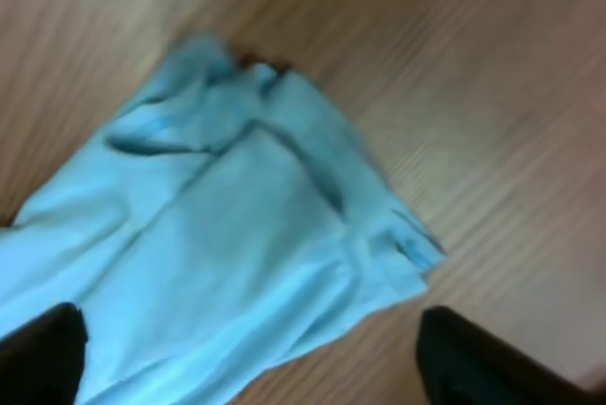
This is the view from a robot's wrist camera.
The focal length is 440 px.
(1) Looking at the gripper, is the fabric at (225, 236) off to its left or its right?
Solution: left
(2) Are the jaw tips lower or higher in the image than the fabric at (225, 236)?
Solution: lower
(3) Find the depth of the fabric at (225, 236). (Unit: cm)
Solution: 24
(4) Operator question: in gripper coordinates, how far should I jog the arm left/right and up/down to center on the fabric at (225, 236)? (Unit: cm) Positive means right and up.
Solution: [-1, -6]
